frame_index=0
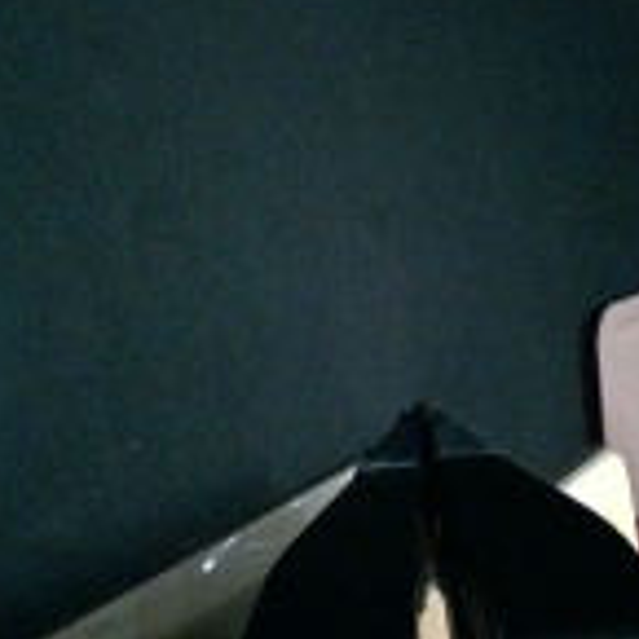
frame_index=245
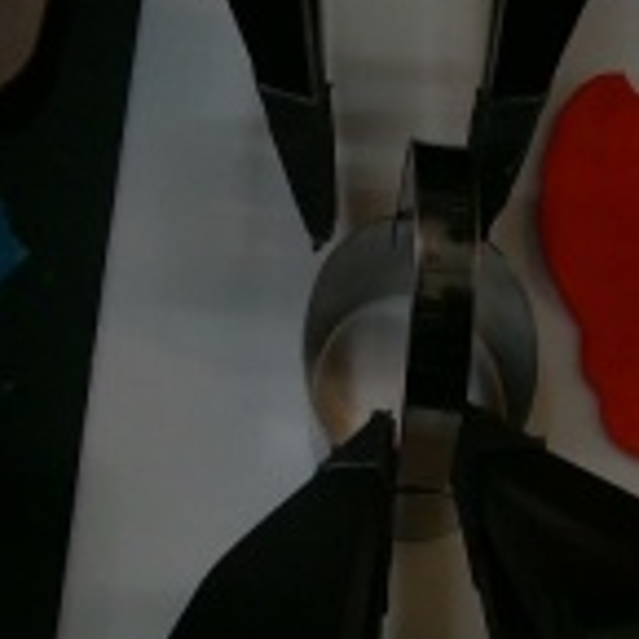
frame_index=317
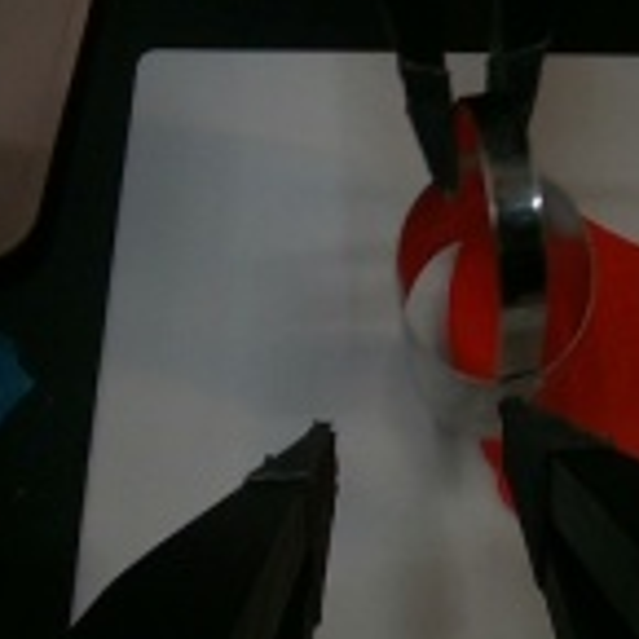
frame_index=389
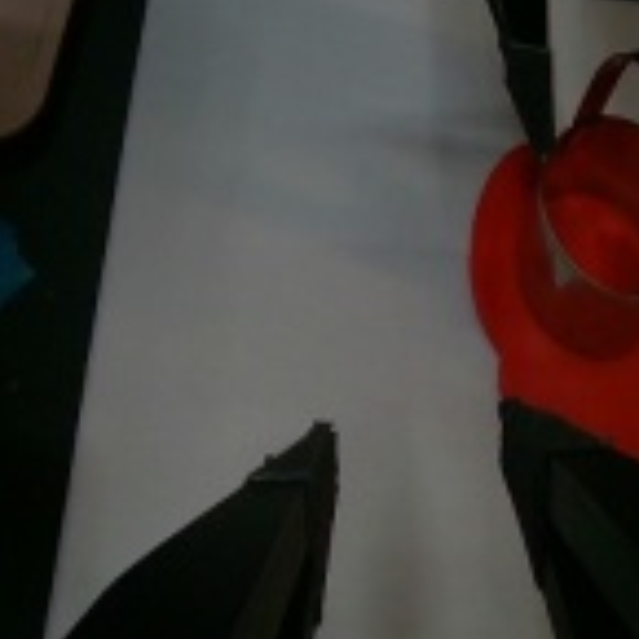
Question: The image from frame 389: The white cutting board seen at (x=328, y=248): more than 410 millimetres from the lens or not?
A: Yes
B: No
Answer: B: No

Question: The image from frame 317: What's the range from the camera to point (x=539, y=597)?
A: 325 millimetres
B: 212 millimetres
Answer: B: 212 millimetres

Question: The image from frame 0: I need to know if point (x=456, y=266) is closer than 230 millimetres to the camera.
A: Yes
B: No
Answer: B: No

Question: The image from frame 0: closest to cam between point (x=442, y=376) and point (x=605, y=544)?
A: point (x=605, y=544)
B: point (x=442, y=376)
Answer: A: point (x=605, y=544)

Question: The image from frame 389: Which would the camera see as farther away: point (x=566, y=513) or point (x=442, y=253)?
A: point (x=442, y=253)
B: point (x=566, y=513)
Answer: A: point (x=442, y=253)

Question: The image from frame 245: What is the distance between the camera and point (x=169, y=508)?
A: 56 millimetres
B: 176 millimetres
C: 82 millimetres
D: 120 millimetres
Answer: B: 176 millimetres

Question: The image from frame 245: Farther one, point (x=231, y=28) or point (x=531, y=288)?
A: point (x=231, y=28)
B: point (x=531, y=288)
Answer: A: point (x=231, y=28)

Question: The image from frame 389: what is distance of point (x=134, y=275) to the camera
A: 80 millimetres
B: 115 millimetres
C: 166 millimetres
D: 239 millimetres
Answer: D: 239 millimetres

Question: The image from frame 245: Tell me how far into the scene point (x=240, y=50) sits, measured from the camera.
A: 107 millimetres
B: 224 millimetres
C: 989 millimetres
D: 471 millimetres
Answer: B: 224 millimetres

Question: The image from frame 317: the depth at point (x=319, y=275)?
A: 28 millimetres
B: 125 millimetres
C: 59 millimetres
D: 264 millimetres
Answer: D: 264 millimetres

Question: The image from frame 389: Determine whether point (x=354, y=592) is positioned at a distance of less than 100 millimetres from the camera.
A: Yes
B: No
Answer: B: No

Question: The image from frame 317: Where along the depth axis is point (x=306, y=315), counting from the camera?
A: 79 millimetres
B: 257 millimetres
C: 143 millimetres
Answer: B: 257 millimetres

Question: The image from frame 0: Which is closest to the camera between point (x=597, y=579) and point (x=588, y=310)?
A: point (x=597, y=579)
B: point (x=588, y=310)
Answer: A: point (x=597, y=579)

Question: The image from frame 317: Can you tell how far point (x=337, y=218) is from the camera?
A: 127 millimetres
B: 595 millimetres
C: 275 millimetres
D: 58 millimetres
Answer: C: 275 millimetres

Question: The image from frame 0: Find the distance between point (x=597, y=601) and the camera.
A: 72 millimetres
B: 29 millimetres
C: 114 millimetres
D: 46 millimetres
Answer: A: 72 millimetres

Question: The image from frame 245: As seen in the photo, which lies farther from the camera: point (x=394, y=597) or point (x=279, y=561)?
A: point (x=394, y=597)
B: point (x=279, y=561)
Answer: A: point (x=394, y=597)

